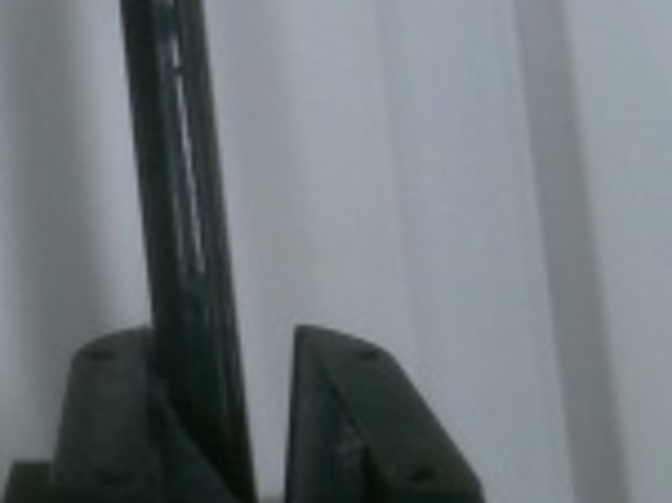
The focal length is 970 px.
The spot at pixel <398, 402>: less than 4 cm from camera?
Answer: nope
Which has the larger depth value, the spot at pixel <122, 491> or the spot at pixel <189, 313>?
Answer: the spot at pixel <189, 313>
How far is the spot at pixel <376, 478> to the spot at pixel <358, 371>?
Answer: roughly 1.8 cm
